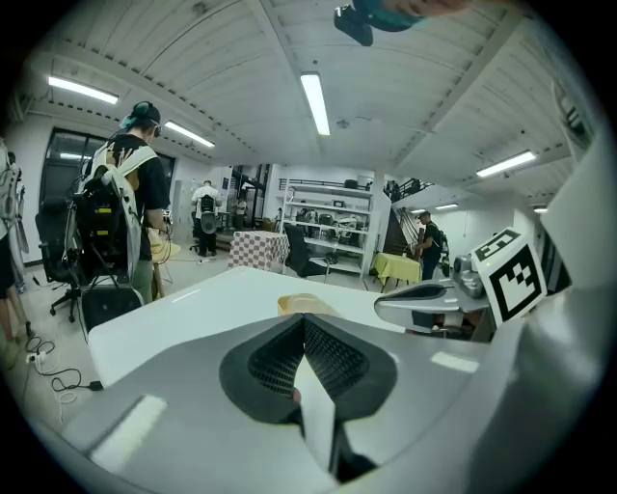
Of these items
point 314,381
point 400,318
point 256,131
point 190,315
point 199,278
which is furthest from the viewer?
point 256,131

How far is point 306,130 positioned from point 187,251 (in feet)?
11.974

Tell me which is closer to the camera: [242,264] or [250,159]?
[242,264]

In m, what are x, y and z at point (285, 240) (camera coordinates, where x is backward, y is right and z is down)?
(-2.374, -0.327, -0.089)

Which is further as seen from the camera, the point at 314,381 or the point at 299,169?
the point at 299,169

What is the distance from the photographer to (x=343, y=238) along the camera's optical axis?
3684 mm

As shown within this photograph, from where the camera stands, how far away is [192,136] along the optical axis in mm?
1983

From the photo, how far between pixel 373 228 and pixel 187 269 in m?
3.825

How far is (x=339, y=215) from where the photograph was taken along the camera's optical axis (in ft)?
10.922

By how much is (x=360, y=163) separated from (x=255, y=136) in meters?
2.504

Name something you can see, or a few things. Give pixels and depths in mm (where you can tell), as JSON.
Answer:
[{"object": "backpack", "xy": [122, 223]}, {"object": "tray", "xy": [302, 305], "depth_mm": 344}]

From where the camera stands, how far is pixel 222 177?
418.5 centimetres

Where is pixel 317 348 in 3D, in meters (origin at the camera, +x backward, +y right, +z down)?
(-0.087, 0.008, 0.070)

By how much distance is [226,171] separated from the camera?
428.0 centimetres

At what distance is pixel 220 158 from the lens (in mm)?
3681

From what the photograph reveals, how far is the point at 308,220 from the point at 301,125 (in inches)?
78.41

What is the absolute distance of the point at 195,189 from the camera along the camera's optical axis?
10.668 feet

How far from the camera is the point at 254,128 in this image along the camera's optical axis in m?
2.431
